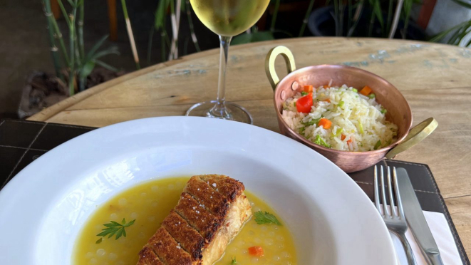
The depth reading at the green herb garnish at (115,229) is 515 millimeters.
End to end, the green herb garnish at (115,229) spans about 38 millimeters.
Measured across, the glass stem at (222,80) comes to 7 millimeters.
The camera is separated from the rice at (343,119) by 597 millimeters.
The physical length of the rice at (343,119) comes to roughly 113 millimeters.
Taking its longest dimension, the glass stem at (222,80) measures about 84 millimeters.
